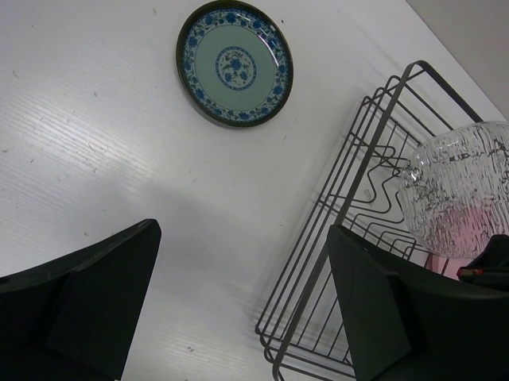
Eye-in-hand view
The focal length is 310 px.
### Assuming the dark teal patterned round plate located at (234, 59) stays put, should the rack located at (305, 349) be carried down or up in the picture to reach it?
up

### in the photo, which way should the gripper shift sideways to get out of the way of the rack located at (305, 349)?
left

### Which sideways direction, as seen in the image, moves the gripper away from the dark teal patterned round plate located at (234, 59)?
right

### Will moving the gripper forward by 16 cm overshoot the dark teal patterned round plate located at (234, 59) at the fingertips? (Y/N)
N

